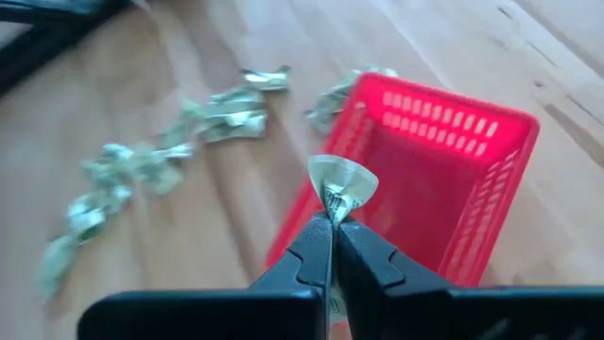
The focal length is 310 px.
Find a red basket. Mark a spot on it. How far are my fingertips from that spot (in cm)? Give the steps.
Where the fingertips would meet: at (337, 223), depth ≈ 10.9 cm
Red basket: at (444, 144), depth ≈ 22.8 cm
Ahead = object depth − fingertip depth = 22.8 − 10.9 = 11.9 cm
Right of the fingertips ≈ 9.1 cm
Down from the fingertips ≈ -3.8 cm
Total distance = √(ahead² + right² + down²) = √(11.9² + 9.1² + (-3.8)²) = 15.5 cm
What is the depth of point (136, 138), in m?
0.345
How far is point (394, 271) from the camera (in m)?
0.065
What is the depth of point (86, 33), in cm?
44.0
